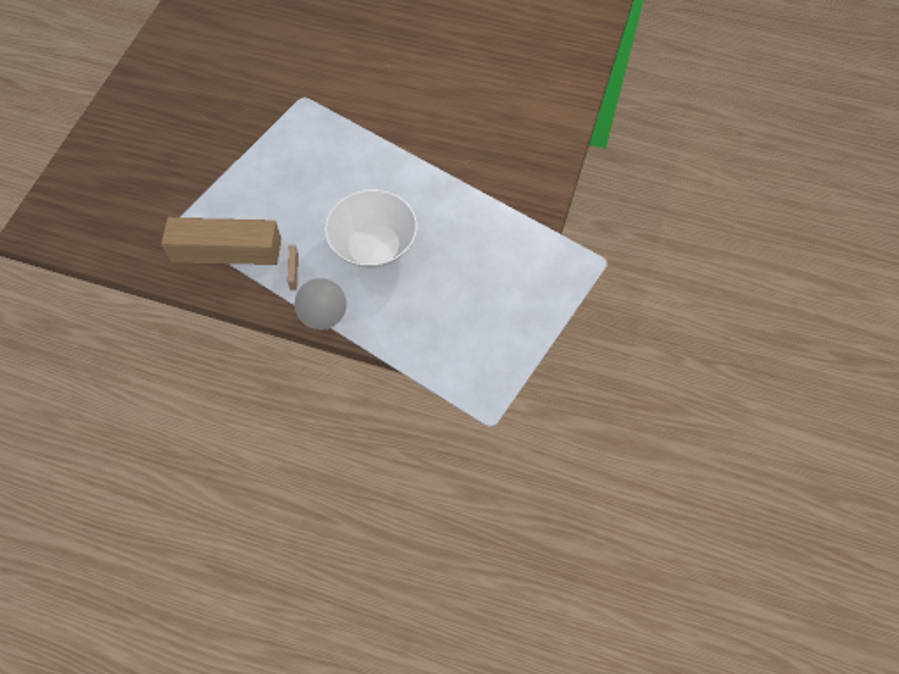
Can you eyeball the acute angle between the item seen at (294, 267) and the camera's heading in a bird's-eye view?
3°
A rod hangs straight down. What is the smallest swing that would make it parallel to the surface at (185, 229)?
90°
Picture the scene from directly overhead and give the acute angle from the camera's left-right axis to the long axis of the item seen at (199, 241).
2°
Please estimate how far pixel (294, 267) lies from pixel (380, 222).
15.1 cm
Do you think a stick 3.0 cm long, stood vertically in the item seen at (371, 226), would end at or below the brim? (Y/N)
Y
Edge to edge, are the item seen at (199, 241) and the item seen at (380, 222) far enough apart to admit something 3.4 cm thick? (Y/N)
Y
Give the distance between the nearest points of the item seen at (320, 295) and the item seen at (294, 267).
2.5 cm
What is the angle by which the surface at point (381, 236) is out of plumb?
89°
